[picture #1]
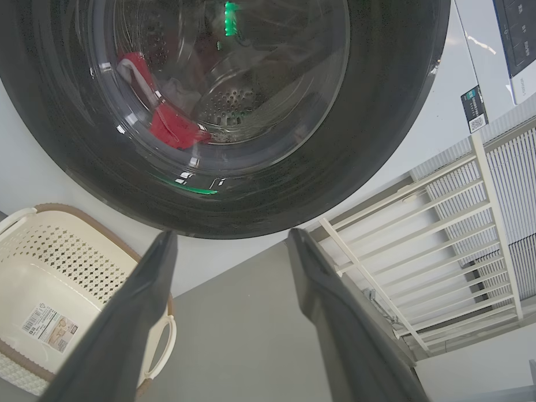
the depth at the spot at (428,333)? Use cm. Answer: 239 cm
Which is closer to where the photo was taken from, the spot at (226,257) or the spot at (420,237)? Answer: The spot at (226,257)
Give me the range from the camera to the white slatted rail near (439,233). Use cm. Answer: 187 cm
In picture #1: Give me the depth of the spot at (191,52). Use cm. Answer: 40 cm
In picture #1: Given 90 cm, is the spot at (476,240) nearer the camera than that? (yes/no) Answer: No
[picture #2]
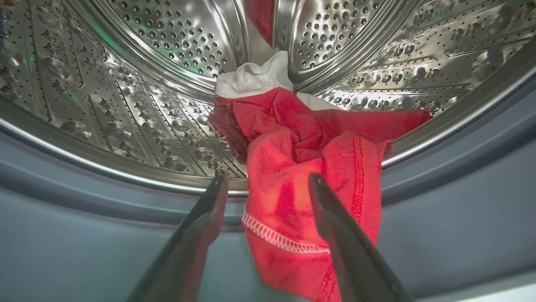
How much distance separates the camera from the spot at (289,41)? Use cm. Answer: 31 cm
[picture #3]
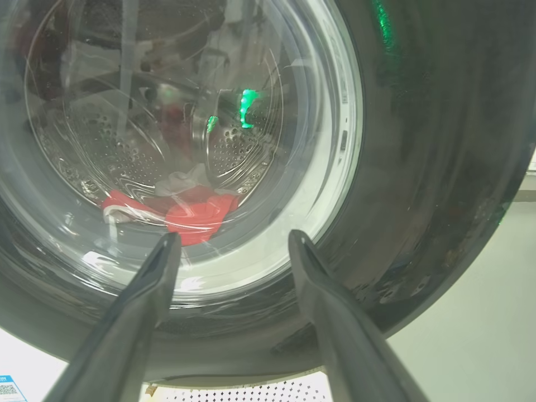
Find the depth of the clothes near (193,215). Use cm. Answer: 34 cm
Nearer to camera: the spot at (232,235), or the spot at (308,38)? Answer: The spot at (308,38)
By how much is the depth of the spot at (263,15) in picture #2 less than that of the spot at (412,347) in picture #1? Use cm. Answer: 223 cm
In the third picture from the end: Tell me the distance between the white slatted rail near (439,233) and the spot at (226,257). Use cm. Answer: 177 cm
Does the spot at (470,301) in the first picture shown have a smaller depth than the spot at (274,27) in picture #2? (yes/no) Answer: No
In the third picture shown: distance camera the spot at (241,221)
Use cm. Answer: 33 cm
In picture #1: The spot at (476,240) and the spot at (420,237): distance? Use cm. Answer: 44 cm
